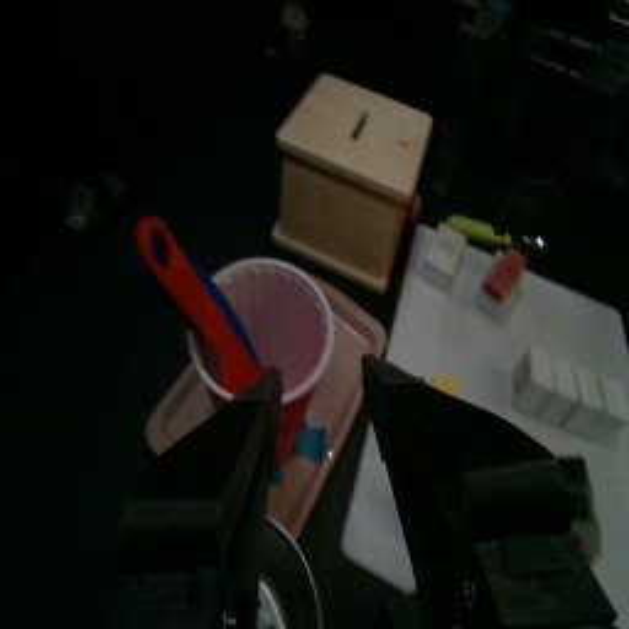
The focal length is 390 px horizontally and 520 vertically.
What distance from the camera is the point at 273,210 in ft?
1.59

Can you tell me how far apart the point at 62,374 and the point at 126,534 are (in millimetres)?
336

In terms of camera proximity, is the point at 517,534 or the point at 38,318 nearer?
the point at 517,534

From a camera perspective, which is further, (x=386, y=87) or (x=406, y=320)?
(x=386, y=87)

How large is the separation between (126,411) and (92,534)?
0.08 metres

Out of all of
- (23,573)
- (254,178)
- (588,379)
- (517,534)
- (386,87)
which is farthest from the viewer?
(386,87)

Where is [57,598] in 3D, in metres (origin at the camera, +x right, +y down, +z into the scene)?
(-0.178, 0.146, 0.263)

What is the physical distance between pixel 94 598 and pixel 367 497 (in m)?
0.21

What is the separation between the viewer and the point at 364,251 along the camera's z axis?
0.44 metres

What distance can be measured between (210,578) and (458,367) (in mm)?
367

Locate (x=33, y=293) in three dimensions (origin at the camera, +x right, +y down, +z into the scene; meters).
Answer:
(-0.275, -0.017, 0.372)

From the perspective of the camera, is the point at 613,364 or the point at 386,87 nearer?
the point at 613,364

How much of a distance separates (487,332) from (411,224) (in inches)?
5.73

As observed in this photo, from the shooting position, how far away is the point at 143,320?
0.38 m

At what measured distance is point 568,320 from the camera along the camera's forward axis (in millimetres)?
450

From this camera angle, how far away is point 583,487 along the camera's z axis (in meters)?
0.29

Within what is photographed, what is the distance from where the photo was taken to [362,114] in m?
0.41

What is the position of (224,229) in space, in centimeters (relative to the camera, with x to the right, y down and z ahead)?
(-10.7, -7.7, 45.7)

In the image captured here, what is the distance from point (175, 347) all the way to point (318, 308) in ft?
0.56

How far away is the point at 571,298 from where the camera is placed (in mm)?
470

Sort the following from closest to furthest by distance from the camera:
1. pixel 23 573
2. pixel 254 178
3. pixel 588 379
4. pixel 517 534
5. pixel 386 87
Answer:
1. pixel 517 534
2. pixel 23 573
3. pixel 588 379
4. pixel 254 178
5. pixel 386 87

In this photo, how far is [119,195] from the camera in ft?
1.48

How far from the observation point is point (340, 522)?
0.31m
